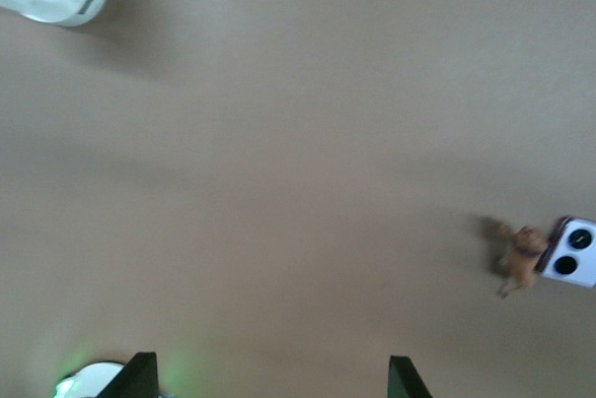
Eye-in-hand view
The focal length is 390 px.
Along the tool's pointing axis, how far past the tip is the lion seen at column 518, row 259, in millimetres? Approximately 324 millimetres.
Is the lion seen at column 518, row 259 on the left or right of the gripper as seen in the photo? Right.
